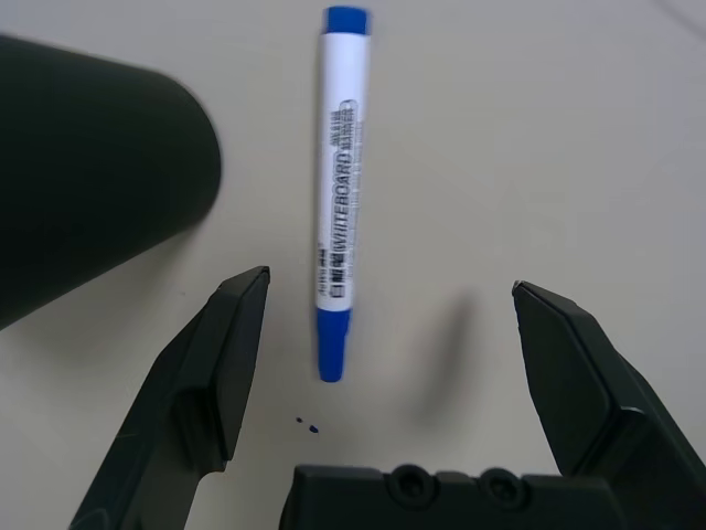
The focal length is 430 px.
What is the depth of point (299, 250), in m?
0.168
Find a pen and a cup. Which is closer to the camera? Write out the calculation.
Pen: at (338, 226), depth: about 15.1 cm
Cup: at (89, 166), depth: about 9.5 cm
Comparison: 9.5 < 15.1
Answer: cup
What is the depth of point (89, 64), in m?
0.114
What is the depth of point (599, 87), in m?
0.130
